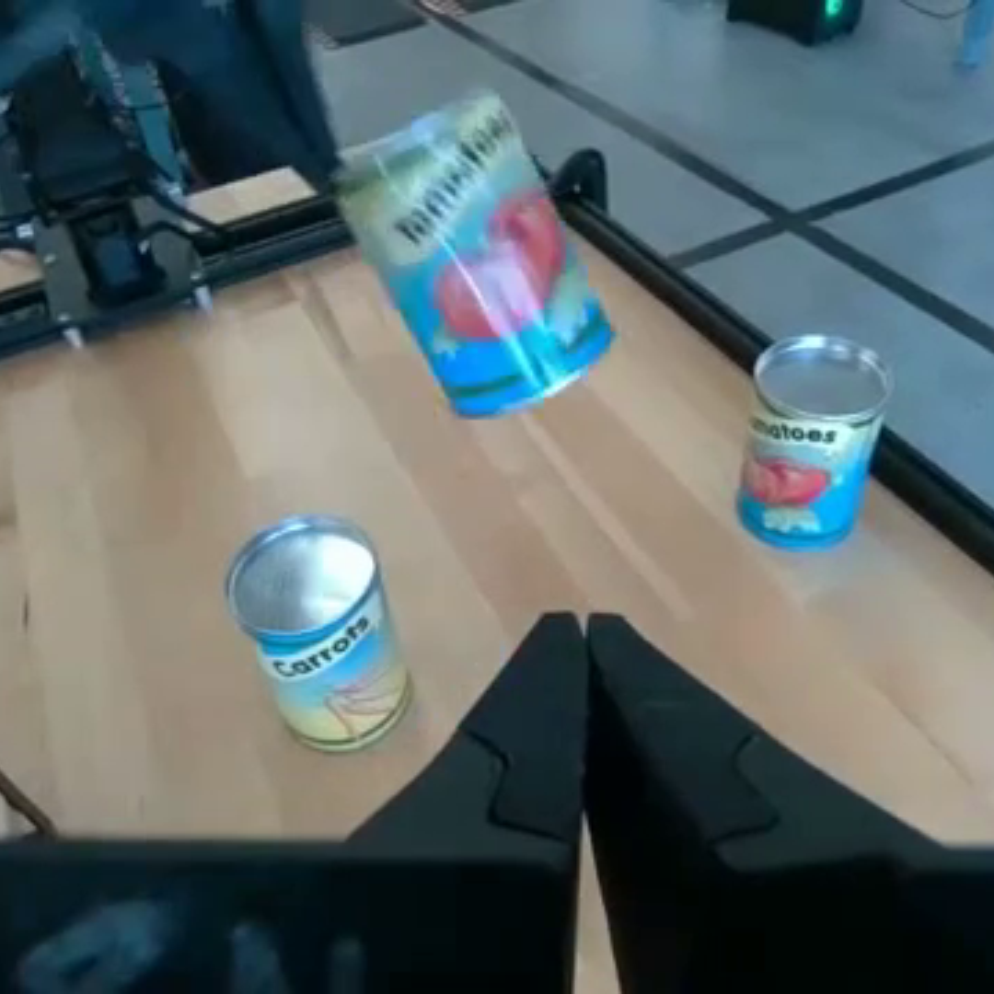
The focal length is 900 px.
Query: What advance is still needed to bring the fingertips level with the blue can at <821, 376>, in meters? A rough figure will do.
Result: 0.36 m
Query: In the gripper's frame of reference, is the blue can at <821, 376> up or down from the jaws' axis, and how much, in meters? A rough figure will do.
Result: down: 0.05 m
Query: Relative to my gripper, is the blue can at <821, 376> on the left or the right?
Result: right
